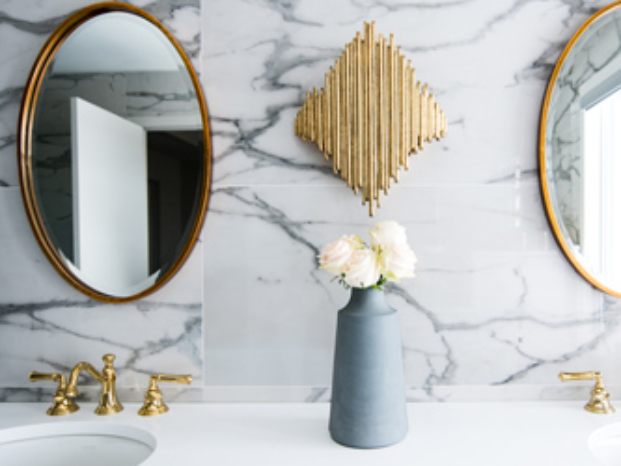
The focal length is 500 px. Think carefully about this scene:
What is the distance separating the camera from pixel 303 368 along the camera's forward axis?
3.96ft

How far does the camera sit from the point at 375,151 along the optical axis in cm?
115

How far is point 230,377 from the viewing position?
4.04 ft

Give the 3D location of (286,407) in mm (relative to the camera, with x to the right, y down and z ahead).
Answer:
(-51, 414, 1186)

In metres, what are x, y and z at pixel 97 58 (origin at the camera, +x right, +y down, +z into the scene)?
(-0.49, -0.41, 1.27)

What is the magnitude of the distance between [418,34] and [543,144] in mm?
393

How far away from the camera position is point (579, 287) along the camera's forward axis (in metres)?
1.12

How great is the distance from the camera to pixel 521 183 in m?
1.14

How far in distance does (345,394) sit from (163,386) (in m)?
0.52

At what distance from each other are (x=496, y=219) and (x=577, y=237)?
0.19 meters

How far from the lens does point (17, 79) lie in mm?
1308

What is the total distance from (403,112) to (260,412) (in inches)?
30.1

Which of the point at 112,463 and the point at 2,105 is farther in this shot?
the point at 2,105

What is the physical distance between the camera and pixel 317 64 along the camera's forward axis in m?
1.20

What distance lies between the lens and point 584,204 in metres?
1.11

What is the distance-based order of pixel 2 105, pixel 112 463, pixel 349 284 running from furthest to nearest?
pixel 2 105, pixel 112 463, pixel 349 284

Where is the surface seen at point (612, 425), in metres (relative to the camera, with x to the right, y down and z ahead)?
(0.64, 0.41, 0.98)

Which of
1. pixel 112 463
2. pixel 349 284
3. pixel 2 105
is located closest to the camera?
pixel 349 284

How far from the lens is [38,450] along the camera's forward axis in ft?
3.78

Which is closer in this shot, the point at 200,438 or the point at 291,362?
the point at 200,438

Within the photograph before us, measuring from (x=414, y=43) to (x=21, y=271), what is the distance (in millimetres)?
1093

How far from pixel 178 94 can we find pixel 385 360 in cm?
79
